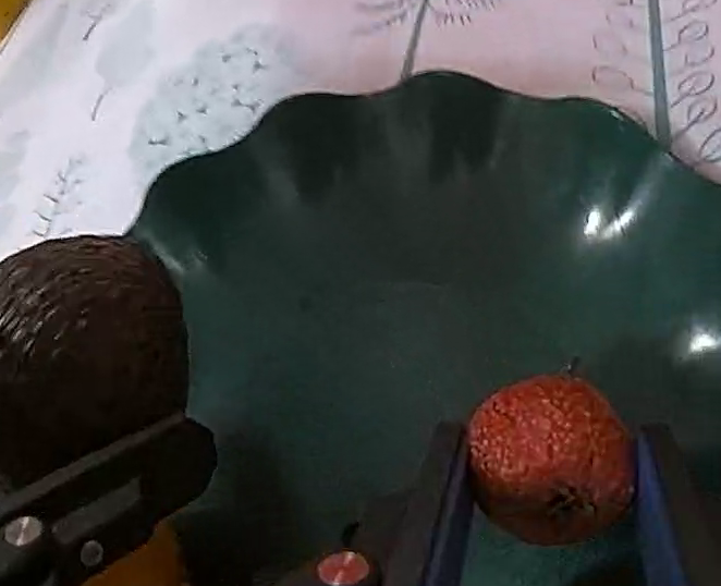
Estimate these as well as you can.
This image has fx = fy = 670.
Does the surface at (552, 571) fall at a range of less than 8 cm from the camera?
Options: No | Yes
No
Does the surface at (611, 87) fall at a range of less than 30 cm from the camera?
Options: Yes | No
Yes
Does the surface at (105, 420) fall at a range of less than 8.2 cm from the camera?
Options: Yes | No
No
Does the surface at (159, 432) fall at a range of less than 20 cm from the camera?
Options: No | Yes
Yes
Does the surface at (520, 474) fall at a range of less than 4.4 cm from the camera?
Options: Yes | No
No
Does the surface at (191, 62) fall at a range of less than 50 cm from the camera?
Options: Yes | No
Yes
